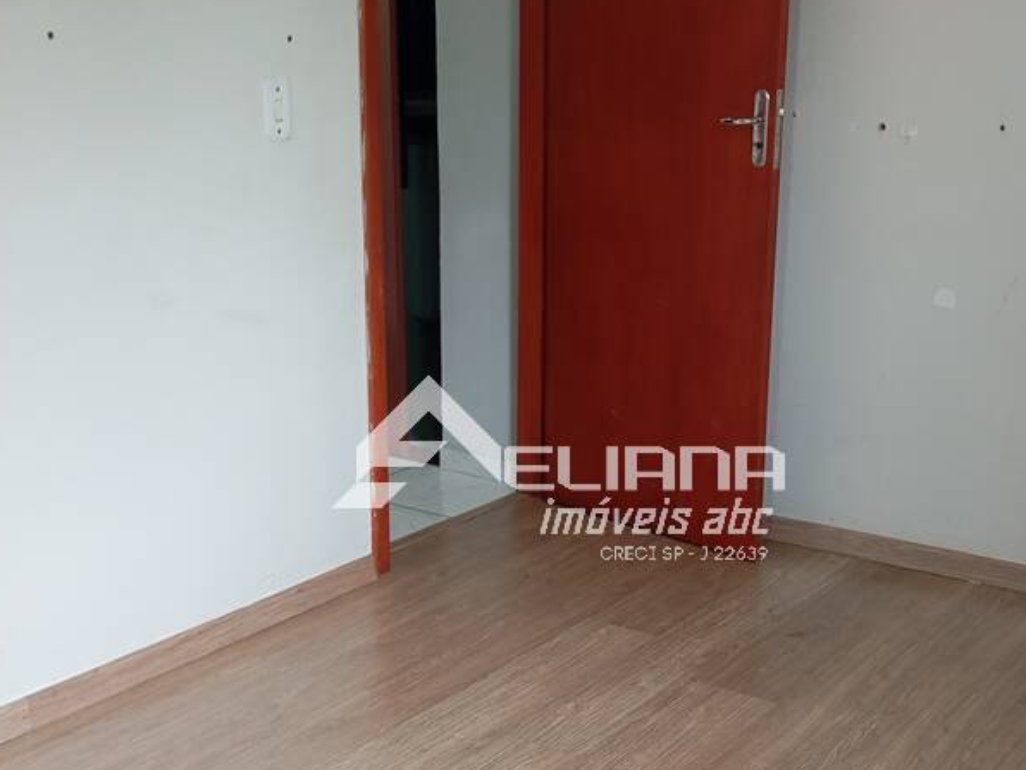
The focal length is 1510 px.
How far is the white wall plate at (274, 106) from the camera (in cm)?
309.5
